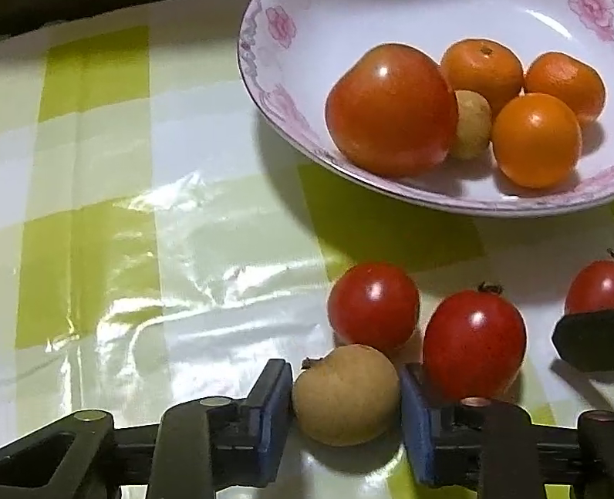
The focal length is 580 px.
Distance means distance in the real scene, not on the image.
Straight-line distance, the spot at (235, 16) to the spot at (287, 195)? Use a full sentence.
Measured point to point, the spot at (235, 16) and the spot at (287, 195) are 117 millimeters apart.

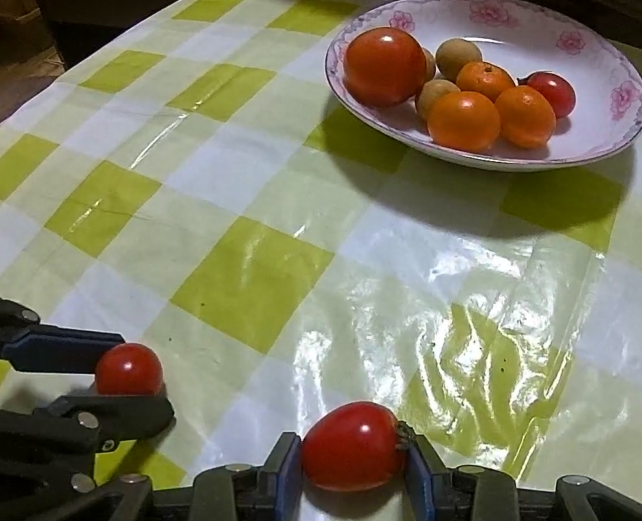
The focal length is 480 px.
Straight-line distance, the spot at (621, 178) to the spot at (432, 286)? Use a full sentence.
Measured point to point, the spot at (621, 178) and the spot at (432, 286) are 128 millimeters apart.

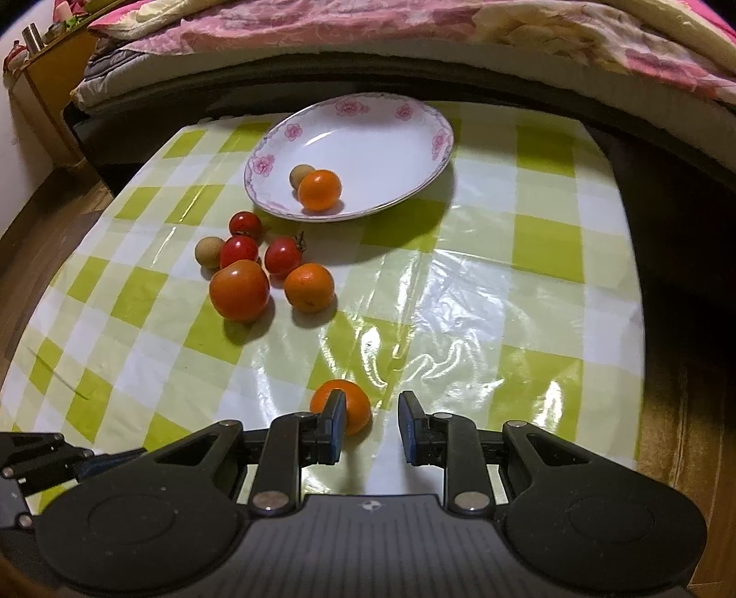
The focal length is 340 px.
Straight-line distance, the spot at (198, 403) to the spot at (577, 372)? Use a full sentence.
Measured point to point, the spot at (198, 403) and the spot at (577, 372) are 248 millimeters apart.

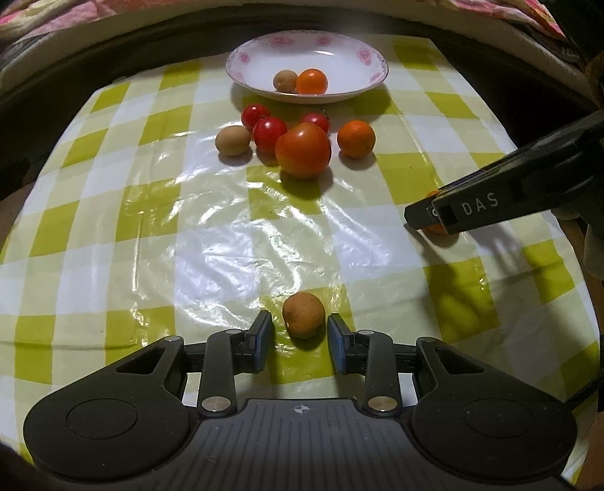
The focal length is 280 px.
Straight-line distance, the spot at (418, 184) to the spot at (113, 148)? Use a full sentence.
Measured point to point, the spot at (418, 184) and the spot at (113, 148) are 299 millimeters apart.

